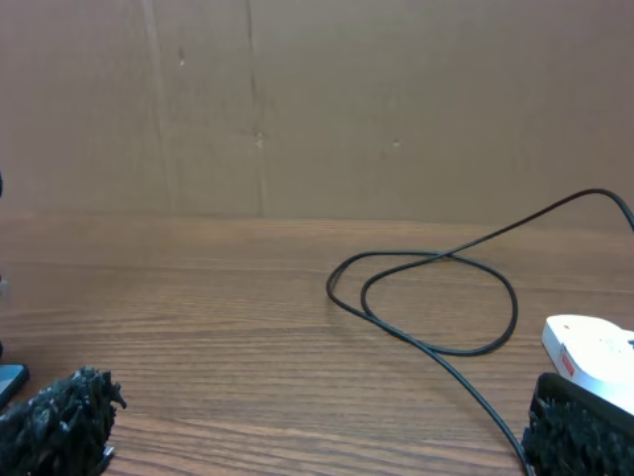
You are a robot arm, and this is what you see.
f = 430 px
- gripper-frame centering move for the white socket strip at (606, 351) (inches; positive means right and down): (7.6, 4.8)
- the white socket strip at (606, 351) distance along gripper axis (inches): 6.4
